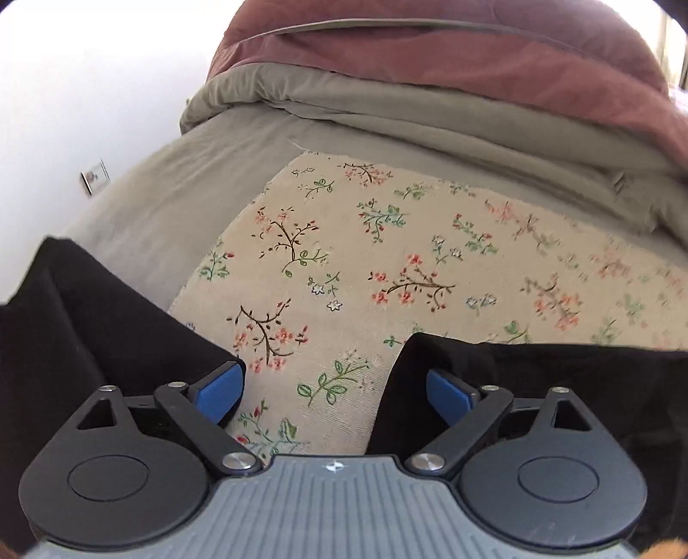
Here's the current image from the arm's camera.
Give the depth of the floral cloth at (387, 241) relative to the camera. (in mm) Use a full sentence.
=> In camera coordinates, the floral cloth at (387, 241) has a depth of 252 millimeters.
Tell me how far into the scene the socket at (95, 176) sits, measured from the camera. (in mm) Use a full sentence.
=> The distance from the camera to the socket at (95, 176) is 760 millimeters.
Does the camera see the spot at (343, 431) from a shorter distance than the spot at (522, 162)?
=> yes
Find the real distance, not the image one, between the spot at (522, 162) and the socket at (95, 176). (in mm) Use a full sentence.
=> distance from the spot at (522, 162) to the socket at (95, 176) is roughly 1098 millimeters
